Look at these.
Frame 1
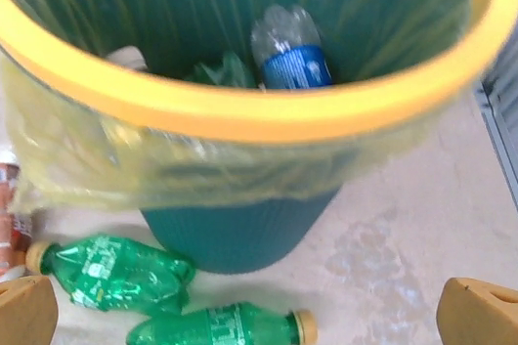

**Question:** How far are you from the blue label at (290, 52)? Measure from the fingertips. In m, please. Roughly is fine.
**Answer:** 0.26 meters

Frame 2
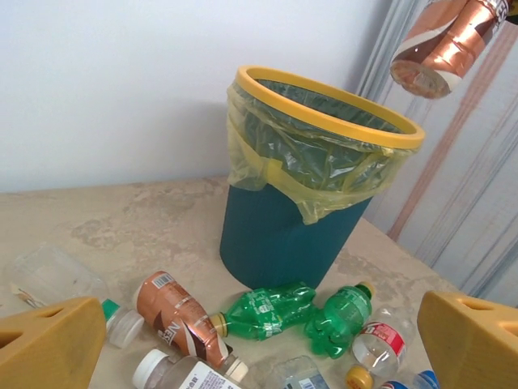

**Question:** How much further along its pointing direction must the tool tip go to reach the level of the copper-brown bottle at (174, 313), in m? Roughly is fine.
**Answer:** 0.20 meters

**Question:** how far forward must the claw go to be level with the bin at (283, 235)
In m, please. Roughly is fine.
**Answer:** 0.30 meters

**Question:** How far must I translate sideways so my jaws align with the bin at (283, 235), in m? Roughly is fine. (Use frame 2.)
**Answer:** right: 0.04 meters

